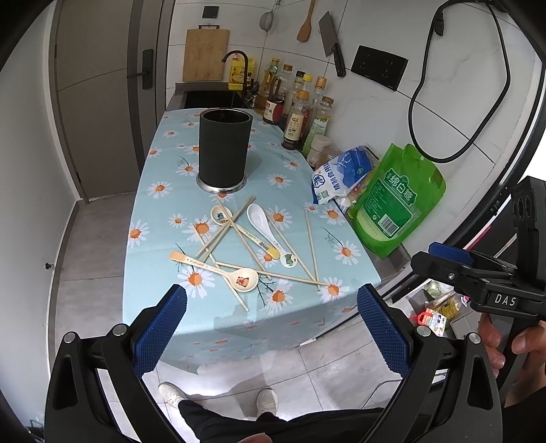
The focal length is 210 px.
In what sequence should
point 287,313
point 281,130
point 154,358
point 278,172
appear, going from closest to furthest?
point 154,358, point 287,313, point 278,172, point 281,130

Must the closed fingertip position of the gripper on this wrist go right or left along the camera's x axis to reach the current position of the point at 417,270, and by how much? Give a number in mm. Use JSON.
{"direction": "right", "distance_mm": 117}

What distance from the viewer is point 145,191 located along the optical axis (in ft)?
1.35

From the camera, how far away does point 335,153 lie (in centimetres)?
52.0

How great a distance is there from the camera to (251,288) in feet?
1.04

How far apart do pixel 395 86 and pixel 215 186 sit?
0.47m

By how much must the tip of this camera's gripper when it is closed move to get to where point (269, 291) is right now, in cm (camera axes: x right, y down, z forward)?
(-0.7, 6.7, 19.6)

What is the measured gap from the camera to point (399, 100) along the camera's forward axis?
336 mm

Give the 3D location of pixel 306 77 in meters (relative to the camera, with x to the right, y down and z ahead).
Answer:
(0.106, -0.488, 0.550)

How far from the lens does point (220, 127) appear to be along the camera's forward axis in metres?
0.34

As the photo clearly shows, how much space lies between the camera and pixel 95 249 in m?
1.13

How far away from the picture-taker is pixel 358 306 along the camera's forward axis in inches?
4.23

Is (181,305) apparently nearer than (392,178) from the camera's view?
Yes

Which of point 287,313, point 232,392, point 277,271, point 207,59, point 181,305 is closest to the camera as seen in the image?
point 181,305

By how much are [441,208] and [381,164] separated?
15.7 cm

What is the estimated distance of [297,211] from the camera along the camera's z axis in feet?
1.52

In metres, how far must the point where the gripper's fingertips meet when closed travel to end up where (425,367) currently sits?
0.10

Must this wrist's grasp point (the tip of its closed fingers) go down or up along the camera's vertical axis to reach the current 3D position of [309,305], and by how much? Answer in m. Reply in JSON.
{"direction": "down", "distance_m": 0.091}

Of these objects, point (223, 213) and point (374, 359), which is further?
point (374, 359)

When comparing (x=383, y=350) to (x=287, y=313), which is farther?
(x=287, y=313)

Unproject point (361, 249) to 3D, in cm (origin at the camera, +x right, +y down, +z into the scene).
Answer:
(18.7, 4.5, 42.4)

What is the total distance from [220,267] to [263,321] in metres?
0.11

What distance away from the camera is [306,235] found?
422 millimetres

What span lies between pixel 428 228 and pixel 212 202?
0.45 m

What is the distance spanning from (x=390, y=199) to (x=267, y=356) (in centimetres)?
102.1

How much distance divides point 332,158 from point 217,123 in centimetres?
30.2

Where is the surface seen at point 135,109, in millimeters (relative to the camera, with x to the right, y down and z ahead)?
(-932, -798, 1021)
